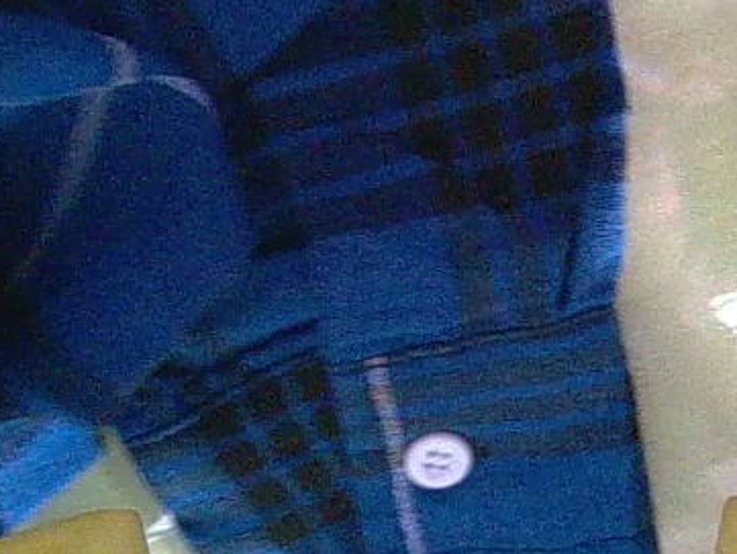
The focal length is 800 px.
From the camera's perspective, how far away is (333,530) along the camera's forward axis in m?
0.16

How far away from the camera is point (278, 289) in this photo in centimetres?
14.4

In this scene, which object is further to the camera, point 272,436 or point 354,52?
point 272,436

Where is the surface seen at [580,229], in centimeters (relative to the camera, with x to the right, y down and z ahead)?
(3.7, -0.8, 13.7)

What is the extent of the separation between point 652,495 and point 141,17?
0.429 feet

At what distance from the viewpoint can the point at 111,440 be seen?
168 millimetres

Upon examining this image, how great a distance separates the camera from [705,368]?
14.9cm

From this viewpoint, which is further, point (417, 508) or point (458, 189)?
point (417, 508)

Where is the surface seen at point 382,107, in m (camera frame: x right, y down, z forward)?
(0.003, -0.029, 0.134)

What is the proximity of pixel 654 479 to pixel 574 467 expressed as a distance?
0.71 inches

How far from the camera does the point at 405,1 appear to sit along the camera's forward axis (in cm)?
12.8

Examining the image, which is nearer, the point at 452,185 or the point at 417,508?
the point at 452,185

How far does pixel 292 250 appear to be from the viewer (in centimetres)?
14.2

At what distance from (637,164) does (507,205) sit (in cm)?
2.5

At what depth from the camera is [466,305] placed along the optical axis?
0.467 feet

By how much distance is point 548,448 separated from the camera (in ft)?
0.50

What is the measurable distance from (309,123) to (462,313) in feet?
0.14

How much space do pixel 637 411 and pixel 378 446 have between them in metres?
0.05

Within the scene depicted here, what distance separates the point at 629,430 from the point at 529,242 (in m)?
0.04

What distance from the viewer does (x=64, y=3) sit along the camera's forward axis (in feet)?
0.43

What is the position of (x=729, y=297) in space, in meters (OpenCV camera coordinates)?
(0.067, 0.004, 0.144)
